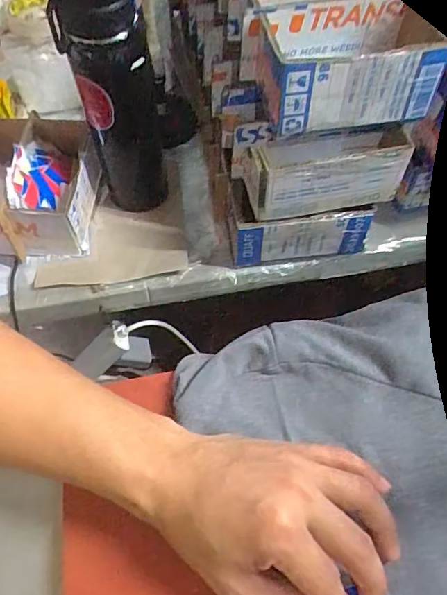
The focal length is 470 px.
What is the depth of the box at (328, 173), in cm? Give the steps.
Edges: (243, 178), (412, 153)
Physical size ≈ 17.5 cm
Apparent size = sqrt((412 - 243)^2 + (178 - 153)^2) = 171 px
Depth = focal length * physical size / apparent size = 470 * 17.5 / 171 = 48.1 cm
